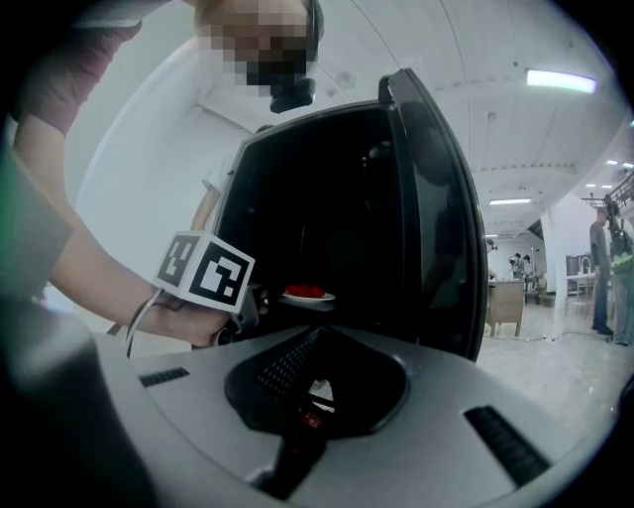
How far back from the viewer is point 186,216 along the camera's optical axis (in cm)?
126.7

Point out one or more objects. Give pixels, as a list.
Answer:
- fridge door (436,218)
- plate (327,297)

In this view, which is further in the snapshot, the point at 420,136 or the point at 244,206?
the point at 244,206

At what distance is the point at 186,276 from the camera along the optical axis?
9.5 cm

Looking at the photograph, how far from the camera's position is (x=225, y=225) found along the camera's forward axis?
26.4 cm

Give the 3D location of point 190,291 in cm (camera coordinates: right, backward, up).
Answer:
(-10.5, -9.5, -3.3)

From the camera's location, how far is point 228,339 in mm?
145

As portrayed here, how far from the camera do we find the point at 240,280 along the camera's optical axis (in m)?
0.139

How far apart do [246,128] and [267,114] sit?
0.399 m

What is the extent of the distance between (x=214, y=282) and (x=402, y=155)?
0.234m

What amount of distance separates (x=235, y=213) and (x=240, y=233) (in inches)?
1.68

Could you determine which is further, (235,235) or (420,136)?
(235,235)

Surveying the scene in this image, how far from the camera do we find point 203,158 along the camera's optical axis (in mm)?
1360

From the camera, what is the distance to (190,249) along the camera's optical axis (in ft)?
0.353

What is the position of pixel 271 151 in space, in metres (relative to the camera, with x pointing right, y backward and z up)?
(-0.107, -0.281, 0.213)

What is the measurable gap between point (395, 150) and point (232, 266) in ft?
0.744

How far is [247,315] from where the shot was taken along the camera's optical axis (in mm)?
149

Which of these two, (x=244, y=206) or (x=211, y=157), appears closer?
(x=244, y=206)
